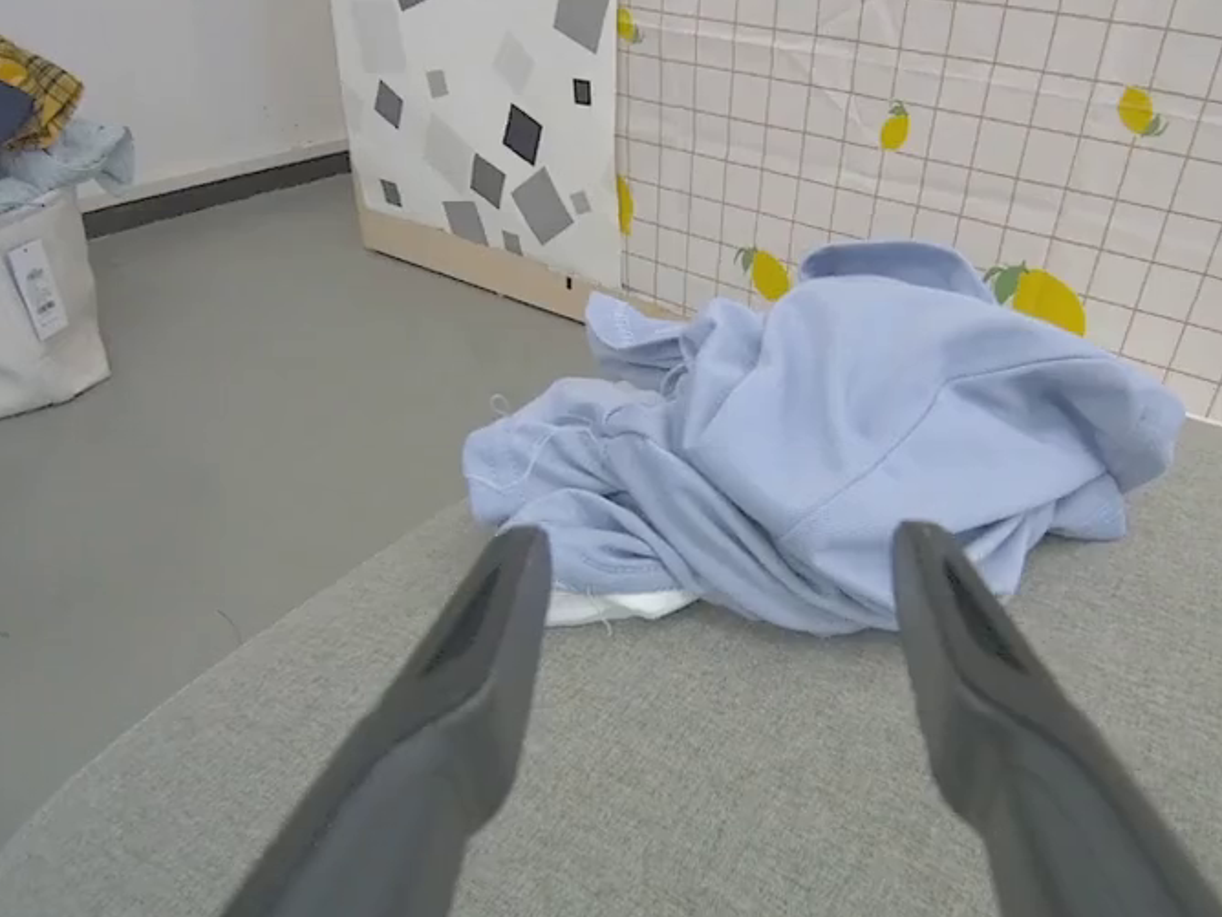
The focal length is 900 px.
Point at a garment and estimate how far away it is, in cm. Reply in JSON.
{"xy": [838, 414], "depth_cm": 29.8}
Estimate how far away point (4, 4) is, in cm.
135.8
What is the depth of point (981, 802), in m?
0.091
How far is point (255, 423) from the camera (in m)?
1.149
